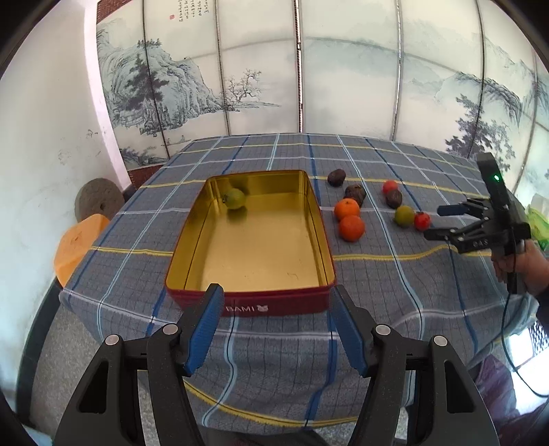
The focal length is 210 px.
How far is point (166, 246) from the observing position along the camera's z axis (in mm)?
301

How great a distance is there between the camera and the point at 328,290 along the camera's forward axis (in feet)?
0.61

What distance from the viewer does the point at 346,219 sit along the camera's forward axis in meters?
0.28

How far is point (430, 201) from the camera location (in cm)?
36.0

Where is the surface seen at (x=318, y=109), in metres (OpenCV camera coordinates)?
(0.212, -0.598, 0.884)

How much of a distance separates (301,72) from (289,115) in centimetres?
23.9

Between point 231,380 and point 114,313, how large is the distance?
0.595 ft

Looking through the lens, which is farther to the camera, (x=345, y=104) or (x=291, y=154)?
(x=345, y=104)

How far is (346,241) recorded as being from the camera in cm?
28.9

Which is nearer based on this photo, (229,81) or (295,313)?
(295,313)

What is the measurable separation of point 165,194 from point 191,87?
3.319 feet

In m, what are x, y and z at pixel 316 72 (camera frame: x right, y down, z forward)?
(0.191, -0.740, 0.752)

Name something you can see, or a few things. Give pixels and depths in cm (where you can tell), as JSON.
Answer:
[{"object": "red tin", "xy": [247, 305], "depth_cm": 19.5}, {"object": "orange stool", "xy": [77, 245]}, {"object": "olive-green fruit", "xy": [405, 215], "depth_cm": 28.9}, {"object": "round stone", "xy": [98, 199], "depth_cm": 114.3}, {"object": "painted screen", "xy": [308, 69], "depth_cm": 74.8}]

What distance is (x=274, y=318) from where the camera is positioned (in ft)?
0.69

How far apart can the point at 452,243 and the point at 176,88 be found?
1469mm

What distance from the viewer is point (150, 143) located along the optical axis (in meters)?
1.25

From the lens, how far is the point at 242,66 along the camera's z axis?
0.86 meters

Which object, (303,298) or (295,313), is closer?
(303,298)
